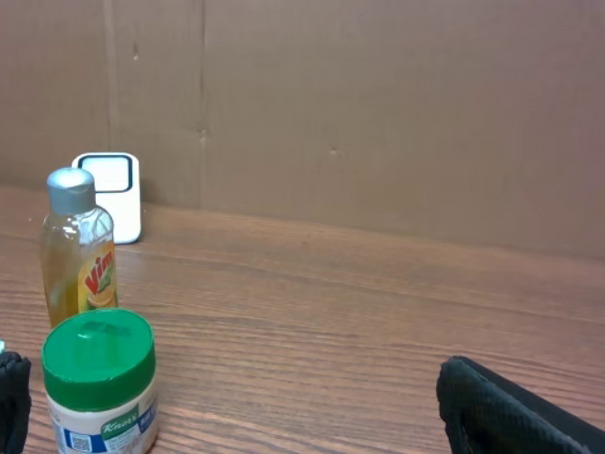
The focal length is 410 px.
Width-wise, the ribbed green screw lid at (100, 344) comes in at 62 mm.
